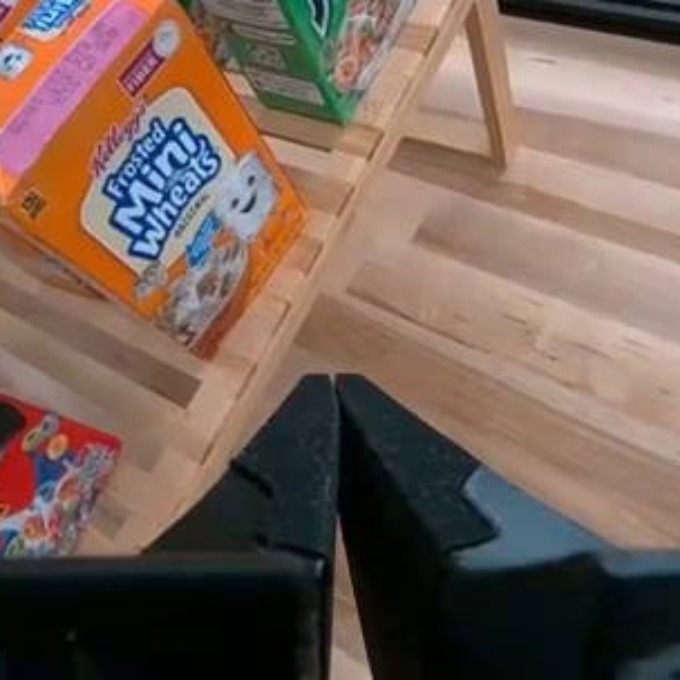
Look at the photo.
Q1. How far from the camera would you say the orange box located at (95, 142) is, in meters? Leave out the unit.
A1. 0.19

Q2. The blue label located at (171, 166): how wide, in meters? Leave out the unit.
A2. 0.04

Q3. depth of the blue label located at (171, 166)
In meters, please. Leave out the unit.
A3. 0.22

